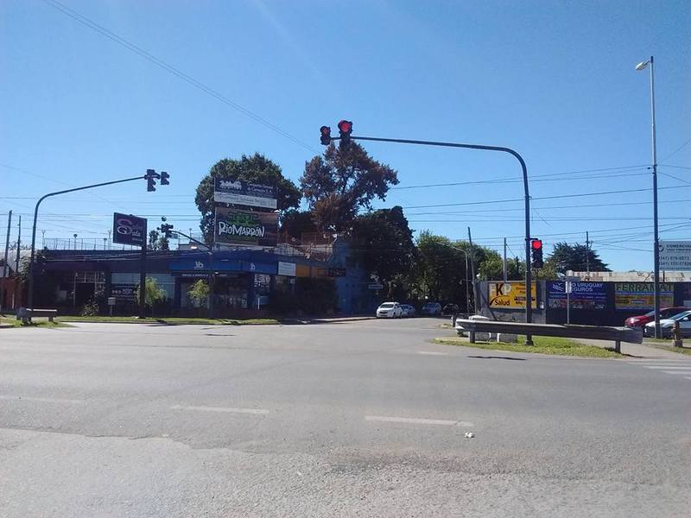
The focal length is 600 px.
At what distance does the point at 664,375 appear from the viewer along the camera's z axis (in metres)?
13.4

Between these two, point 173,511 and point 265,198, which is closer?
point 173,511

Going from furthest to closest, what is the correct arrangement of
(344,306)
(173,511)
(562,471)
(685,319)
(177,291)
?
(344,306)
(177,291)
(685,319)
(562,471)
(173,511)

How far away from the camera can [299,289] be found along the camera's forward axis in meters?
56.0

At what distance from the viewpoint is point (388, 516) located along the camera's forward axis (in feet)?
15.8

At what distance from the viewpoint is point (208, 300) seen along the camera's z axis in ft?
156

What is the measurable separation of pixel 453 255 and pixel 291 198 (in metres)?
22.4

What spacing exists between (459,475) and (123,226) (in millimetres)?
43988

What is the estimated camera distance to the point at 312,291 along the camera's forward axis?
186ft

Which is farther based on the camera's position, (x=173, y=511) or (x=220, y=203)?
(x=220, y=203)

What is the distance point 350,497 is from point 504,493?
1394 millimetres

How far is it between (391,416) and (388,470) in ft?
7.86

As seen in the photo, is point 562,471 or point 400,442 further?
point 400,442

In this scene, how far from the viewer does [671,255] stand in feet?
113

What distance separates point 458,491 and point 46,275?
55.4 metres

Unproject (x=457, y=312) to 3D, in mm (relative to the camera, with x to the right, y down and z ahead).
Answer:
(13107, 6225, 70125)

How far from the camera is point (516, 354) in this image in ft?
60.7

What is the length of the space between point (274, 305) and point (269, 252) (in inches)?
177

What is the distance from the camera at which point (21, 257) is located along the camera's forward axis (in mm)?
59062

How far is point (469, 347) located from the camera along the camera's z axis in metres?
21.0

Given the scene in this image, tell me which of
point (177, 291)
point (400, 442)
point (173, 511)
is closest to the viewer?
point (173, 511)

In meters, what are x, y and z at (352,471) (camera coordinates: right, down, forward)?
(0.07, 2.11, 5.93)

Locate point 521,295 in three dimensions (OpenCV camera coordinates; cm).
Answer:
(1161, 242, 3953)
